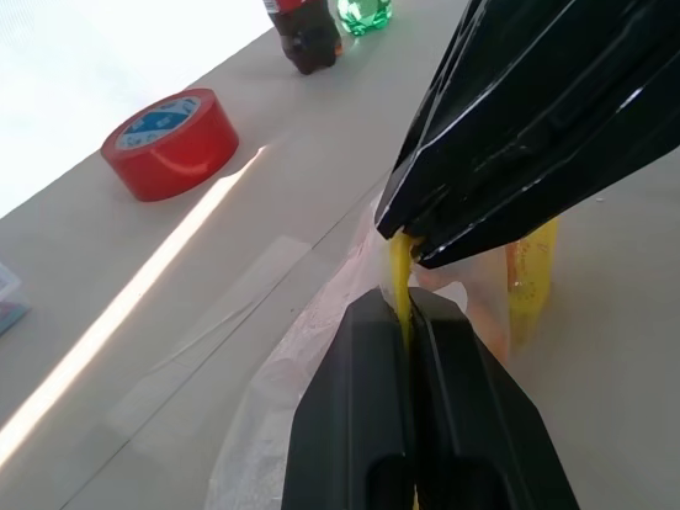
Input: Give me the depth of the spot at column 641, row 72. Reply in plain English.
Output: Close to 0.063 m.
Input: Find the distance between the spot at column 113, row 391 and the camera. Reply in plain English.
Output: About 0.281 m from the camera.
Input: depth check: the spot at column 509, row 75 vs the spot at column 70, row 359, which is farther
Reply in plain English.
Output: Probably the spot at column 70, row 359.
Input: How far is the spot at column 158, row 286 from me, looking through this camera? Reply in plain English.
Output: About 0.343 m.
